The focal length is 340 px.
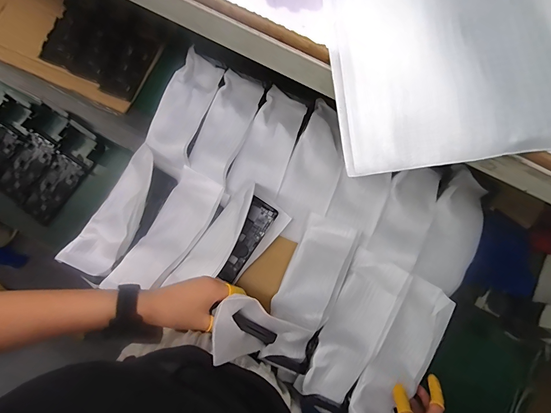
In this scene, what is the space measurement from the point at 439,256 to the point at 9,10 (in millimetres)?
1095

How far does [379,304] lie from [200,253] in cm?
30.6

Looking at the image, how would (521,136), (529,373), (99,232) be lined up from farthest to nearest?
1. (529,373)
2. (99,232)
3. (521,136)

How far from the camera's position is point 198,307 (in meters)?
0.434

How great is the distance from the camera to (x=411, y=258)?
553 mm

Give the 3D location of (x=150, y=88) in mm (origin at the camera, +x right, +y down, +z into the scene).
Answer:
(-289, -275, 783)

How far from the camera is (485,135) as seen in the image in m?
0.234

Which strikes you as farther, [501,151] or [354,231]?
[354,231]

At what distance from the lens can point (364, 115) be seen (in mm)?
246

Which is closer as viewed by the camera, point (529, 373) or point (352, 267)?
point (352, 267)

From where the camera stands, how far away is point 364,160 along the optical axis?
24.8 cm

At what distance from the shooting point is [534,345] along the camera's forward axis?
2.154 ft

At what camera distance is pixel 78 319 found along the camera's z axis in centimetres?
37.3

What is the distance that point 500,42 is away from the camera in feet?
0.797

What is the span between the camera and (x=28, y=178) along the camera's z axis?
740 millimetres

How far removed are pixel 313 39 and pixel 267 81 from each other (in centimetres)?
35.4

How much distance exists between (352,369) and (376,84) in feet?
1.504

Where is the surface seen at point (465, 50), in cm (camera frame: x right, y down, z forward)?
(13.7, -11.2, 24.2)

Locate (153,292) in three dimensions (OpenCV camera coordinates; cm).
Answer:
(-15.1, 10.7, 41.6)

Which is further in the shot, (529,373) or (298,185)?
(529,373)

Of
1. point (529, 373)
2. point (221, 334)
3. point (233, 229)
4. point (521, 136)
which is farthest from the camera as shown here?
point (529, 373)

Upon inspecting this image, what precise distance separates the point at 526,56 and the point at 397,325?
438 mm

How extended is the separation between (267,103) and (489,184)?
0.403 meters
